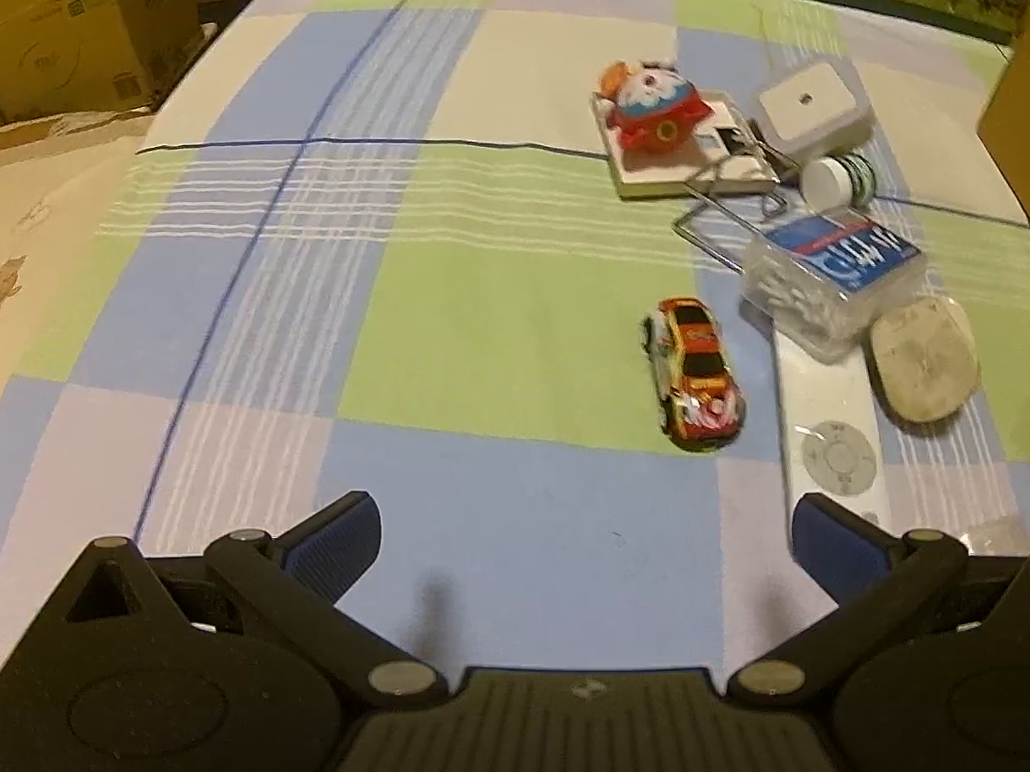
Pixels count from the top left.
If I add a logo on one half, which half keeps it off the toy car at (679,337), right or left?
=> left
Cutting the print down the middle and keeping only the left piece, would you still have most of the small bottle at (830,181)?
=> no
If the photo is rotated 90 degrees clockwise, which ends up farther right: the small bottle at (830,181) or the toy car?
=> the small bottle
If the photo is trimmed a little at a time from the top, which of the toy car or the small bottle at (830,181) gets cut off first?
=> the small bottle
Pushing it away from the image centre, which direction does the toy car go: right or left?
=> right
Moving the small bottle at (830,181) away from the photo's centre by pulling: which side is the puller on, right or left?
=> right
